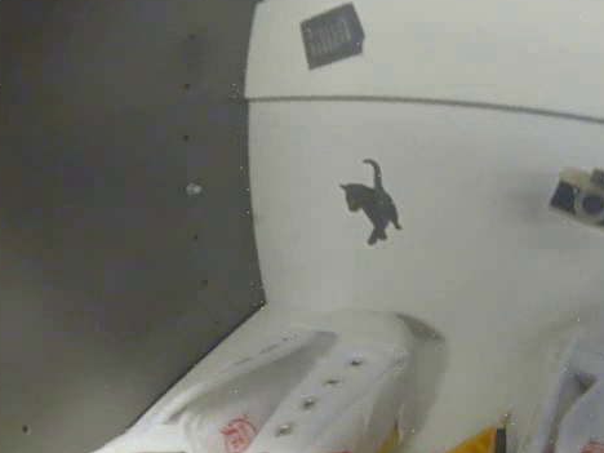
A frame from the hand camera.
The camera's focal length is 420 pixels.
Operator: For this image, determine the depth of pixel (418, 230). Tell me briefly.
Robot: Approximately 9.2 inches.
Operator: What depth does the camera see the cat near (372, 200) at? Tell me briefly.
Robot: Around 9.5 inches.
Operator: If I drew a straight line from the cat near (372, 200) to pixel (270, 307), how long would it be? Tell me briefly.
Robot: Best guess: 5.0 inches.
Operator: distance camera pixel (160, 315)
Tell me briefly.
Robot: 9.0 inches or so.
